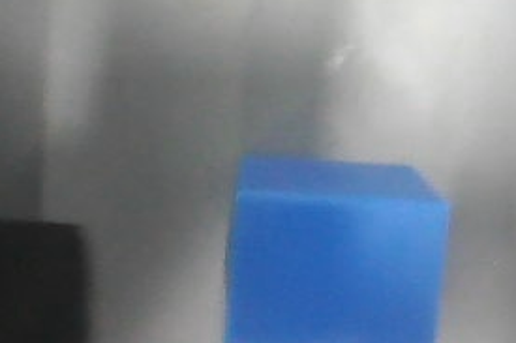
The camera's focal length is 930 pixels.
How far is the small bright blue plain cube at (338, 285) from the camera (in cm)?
14.2
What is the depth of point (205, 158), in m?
0.175
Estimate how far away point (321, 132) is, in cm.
17.6
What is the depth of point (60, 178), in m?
0.174
